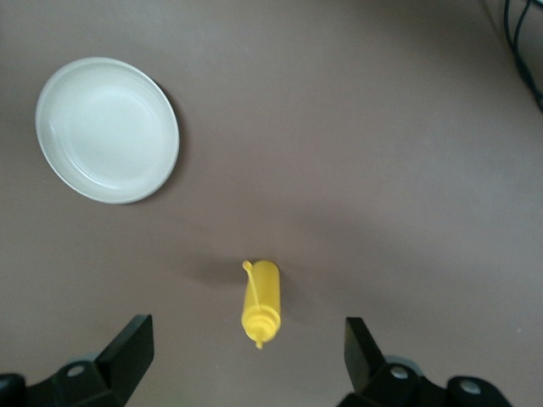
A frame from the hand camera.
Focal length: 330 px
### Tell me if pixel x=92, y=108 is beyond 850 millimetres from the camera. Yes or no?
no

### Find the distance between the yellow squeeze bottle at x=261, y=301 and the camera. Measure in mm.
~412 millimetres

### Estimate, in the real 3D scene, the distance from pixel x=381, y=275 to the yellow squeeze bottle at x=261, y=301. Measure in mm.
~229 millimetres

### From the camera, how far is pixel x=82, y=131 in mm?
~475 millimetres

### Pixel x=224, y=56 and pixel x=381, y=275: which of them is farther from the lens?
pixel x=381, y=275

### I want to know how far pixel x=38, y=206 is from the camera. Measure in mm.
~510 millimetres

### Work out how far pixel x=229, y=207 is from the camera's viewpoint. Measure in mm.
~510 millimetres

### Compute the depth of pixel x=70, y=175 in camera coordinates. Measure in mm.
~482 millimetres

